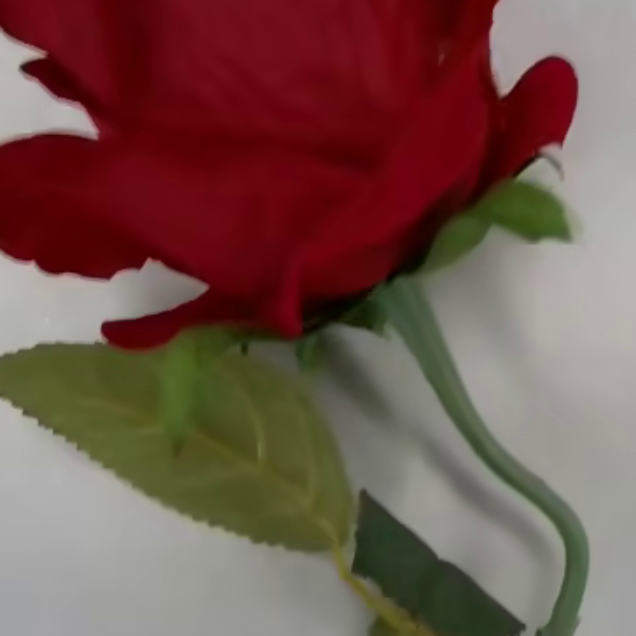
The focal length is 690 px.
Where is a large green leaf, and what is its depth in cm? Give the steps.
Pixel: (254, 448)
Edge pixels: (6, 357), (348, 484)
Size in the image = √((348 - 6)² + (484 - 357)²) = 365 px
Real size ≈ 7.8 cm
Depth = focal length · real size / size in the image = 690 · 7.8 / 365 = 14.7 cm
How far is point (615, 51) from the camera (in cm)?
14.1
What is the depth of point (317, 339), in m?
0.145
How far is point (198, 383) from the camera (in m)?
0.142
